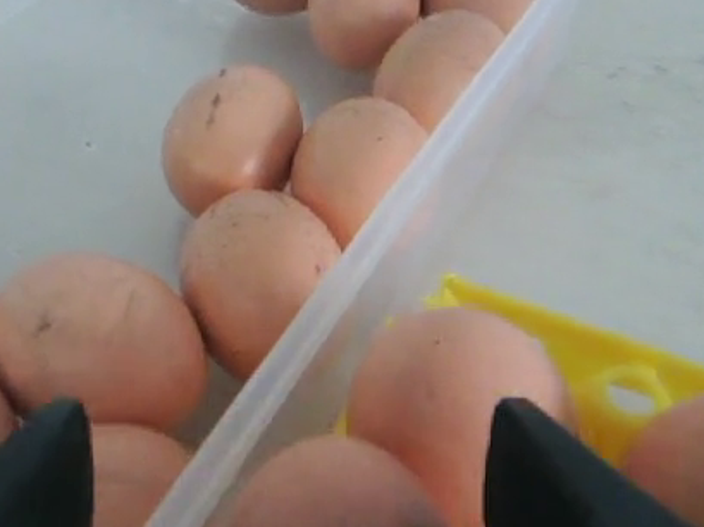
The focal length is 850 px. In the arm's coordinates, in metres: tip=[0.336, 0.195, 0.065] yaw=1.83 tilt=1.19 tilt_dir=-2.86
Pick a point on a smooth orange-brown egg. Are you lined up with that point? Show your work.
Smooth orange-brown egg: at (431, 381)
Spot straight below the gripper: (293, 471)
Error right in the picture ≈ 0.024 m
Error up in the picture ≈ 0.025 m
Picture right, in the arm's axes = (cos(yaw), sin(yaw)) = (cos(1.83), sin(1.83)) = (-0.256, 0.967)
Picture up, in the arm's axes = (-sin(yaw), cos(yaw)) = (-0.967, -0.256)
Move = error right × picture right + error up × picture up = 0.024 × (-0.256, 0.967) + 0.025 × (-0.967, -0.256) = (-0.030, 0.017) m
Goal = tip + move = (0.336, 0.195) + (-0.030, 0.017) = (0.306, 0.212) m
Length of the move = √((-0.030)² + 0.017²) = 0.034 m
Lined up (within 0.02 m)? 0.034 ≥ 0.02, so no
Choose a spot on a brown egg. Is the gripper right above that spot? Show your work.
Brown egg: at (236, 126)
Spot straight below the gripper: (293, 471)
Error right in the picture ≈ -0.018 m
Error up in the picture ≈ 0.133 m
Picture right, in the arm's axes = (cos(yaw), sin(yaw)) = (cos(1.83), sin(1.83)) = (-0.256, 0.967)
Picture up, in the arm's axes = (-sin(yaw), cos(yaw)) = (-0.967, -0.256)
Move = error right × picture right + error up × picture up = -0.018 × (-0.256, 0.967) + 0.133 × (-0.967, -0.256) = (-0.124, -0.051) m
Goal = tip + move = (0.336, 0.195) + (-0.124, -0.051) = (0.212, 0.144) m
Length of the move = √((-0.124)² + (-0.051)²) = 0.134 m
Lined up (within 0.02 m)? 0.134 ≥ 0.02, so no
